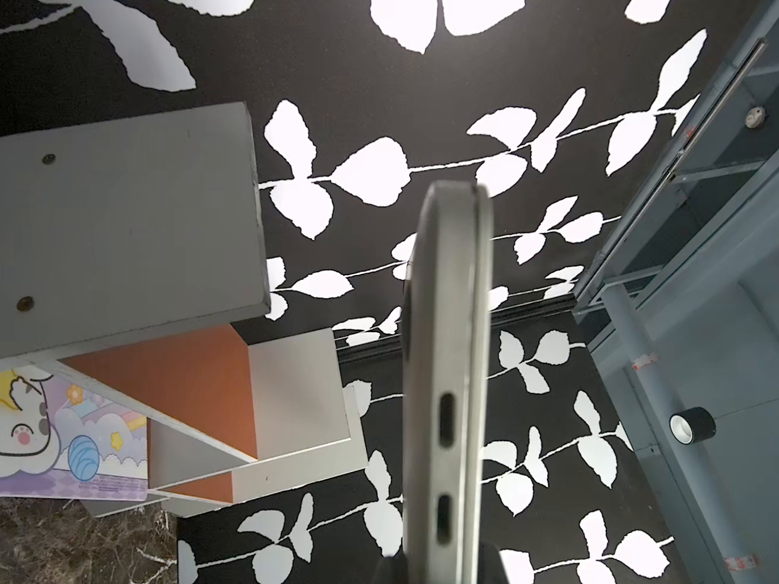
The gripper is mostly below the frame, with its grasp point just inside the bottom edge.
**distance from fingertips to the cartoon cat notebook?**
0.377m

